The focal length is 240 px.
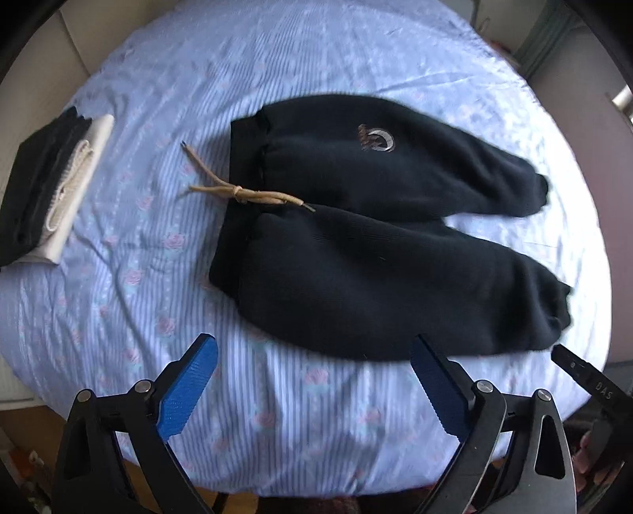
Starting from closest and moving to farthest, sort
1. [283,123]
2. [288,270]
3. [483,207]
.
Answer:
[288,270] → [283,123] → [483,207]

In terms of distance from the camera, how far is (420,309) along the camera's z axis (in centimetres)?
21.4

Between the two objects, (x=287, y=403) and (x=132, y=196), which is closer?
(x=287, y=403)

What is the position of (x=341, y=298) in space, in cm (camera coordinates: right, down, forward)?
(2.3, 2.5, 19.9)

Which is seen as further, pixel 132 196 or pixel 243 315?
pixel 132 196

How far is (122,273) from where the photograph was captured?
212 mm

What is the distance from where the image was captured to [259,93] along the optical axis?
26.5cm

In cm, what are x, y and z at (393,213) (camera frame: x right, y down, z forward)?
(8.0, -5.5, 23.0)

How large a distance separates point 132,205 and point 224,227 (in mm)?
144

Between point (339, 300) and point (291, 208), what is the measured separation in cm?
8.6

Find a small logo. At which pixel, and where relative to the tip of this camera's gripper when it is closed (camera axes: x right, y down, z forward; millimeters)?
[376, 138], offset (71, -183, 111)

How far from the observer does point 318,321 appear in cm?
19.5

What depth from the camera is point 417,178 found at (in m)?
0.24

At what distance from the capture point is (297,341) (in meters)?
0.20

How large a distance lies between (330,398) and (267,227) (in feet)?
0.53

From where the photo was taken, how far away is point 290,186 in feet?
0.68

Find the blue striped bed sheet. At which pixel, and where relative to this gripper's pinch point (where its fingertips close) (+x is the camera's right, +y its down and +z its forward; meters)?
(276, 414), offset (-0.035, 0.102, 0.065)

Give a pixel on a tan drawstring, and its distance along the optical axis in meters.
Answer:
[237, 192], 0.205 meters

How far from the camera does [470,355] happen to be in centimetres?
21.8

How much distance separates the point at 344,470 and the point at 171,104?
0.54m
